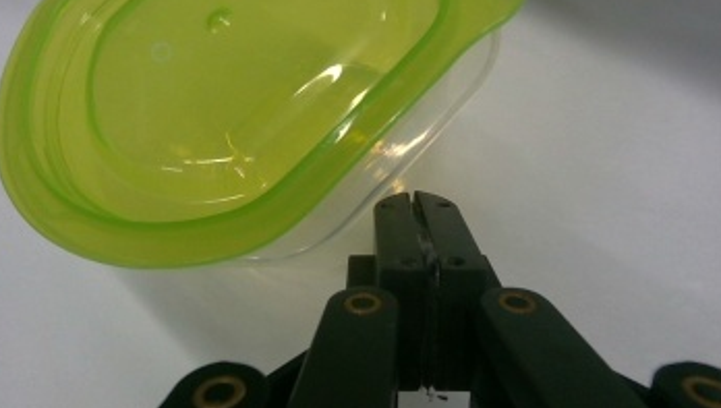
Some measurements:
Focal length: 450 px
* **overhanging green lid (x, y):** (247, 90)
